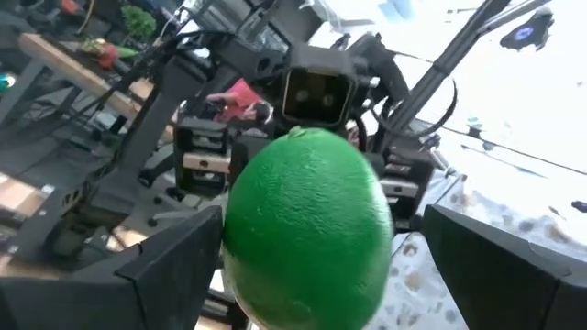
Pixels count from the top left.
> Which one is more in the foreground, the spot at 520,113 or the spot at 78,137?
spot at 78,137
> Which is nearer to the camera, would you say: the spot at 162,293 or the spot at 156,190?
spot at 162,293
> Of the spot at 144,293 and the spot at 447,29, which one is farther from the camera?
spot at 447,29
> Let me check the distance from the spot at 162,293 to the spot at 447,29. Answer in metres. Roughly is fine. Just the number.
4.0
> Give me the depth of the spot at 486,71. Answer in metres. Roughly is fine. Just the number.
3.0
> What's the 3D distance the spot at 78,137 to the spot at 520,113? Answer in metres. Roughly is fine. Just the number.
4.0
